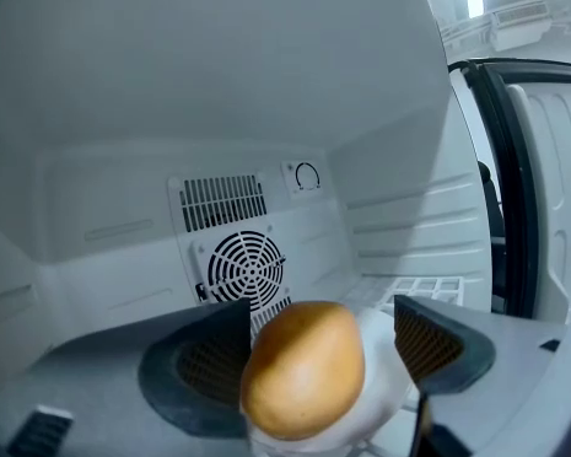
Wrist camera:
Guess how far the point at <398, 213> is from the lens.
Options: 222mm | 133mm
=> 222mm
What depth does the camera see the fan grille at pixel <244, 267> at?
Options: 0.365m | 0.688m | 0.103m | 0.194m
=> 0.194m
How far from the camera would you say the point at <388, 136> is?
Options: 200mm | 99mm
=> 200mm
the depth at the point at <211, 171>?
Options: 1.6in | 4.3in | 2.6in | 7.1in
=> 7.1in
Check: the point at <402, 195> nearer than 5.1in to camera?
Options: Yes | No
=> No
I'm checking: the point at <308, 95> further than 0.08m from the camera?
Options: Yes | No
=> Yes
